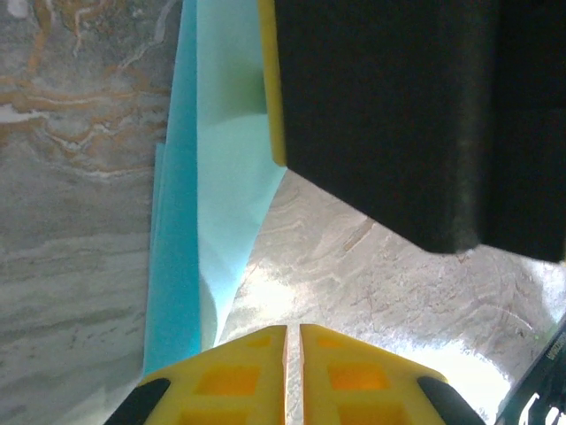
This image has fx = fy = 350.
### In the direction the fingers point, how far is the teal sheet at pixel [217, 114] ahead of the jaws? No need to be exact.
around 1in

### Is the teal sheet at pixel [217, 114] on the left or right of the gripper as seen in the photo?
left

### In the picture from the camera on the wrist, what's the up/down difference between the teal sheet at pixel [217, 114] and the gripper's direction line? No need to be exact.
up by 2in

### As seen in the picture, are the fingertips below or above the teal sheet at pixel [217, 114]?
below

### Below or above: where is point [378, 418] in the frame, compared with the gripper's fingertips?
below

